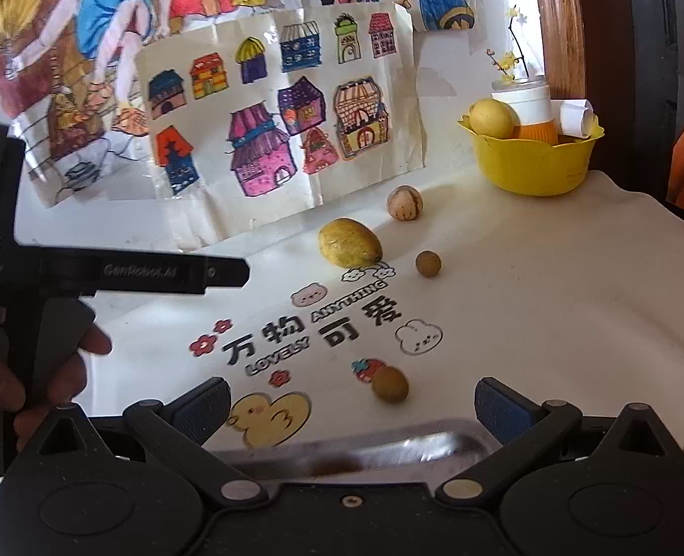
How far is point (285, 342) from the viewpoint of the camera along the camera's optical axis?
0.358 metres

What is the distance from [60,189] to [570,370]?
0.548 metres

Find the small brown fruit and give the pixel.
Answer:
(428,262)

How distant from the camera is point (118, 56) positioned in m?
0.309

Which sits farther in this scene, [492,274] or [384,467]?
[492,274]

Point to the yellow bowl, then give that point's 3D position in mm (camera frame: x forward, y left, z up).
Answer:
(533,166), at (421, -240, 142)

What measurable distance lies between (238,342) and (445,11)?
526 millimetres

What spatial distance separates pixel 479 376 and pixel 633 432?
221 millimetres

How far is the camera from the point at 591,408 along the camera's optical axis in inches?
8.91

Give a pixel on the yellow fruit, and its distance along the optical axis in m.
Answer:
(349,242), 0.400 m

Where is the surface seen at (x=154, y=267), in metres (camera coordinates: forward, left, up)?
(0.166, 0.089, 0.006)

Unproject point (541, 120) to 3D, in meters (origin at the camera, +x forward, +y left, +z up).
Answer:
(0.418, -0.260, 0.210)

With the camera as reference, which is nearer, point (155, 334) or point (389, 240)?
point (155, 334)

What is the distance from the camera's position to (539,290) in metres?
0.338

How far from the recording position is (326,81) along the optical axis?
0.430m

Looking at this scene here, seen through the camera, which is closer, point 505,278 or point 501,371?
point 501,371

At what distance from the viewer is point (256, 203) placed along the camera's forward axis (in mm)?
464

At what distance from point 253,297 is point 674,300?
0.464 meters

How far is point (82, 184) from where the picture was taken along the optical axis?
1.176ft

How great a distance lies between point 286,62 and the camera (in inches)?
15.39
